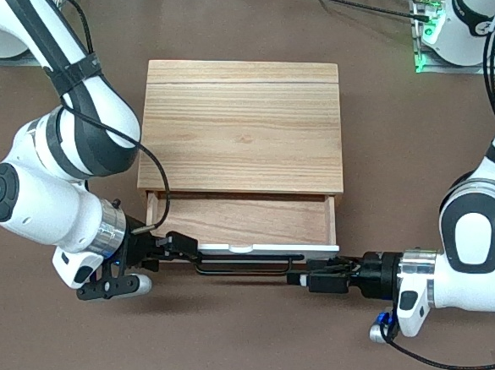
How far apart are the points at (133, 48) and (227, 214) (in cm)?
53.8
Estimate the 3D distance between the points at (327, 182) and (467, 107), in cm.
50.4
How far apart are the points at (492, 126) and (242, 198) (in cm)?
61.1
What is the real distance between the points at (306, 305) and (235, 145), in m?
0.347
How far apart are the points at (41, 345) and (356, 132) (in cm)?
79.0
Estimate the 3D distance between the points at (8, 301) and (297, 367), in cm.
57.8
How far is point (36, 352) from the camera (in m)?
1.050
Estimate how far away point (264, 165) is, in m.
0.938
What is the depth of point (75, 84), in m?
0.646
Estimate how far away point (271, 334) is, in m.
1.065
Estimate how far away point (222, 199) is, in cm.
101.2
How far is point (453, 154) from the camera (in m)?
1.182
